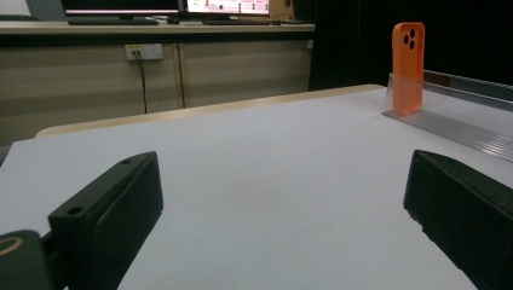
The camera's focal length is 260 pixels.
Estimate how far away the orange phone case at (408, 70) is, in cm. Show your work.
Physical size: about 15.2 cm
Opposite edges: (408, 23), (408, 112)
Apparent size = 112 - 23 = 89 px
Distance from the camera = focal length * physical size / apparent size = 260 * 15.2 / 89 = 44.4 cm
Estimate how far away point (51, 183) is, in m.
0.268
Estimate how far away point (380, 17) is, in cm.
125.6
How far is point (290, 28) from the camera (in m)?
1.590
